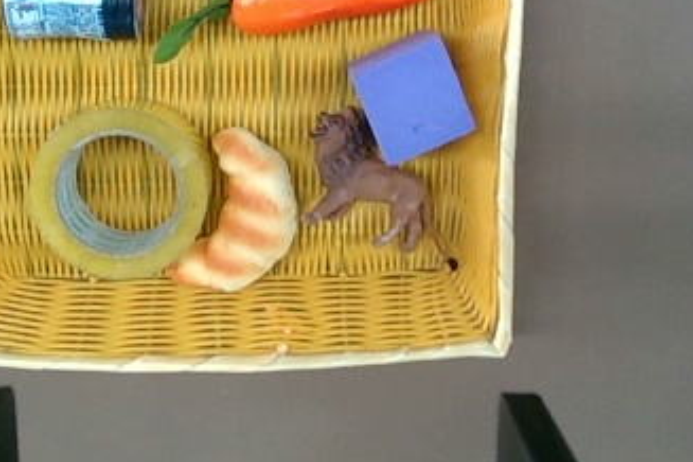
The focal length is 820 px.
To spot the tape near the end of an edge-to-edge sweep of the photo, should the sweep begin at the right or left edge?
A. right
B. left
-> A.
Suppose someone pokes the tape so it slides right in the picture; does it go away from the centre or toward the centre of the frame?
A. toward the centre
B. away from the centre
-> A.
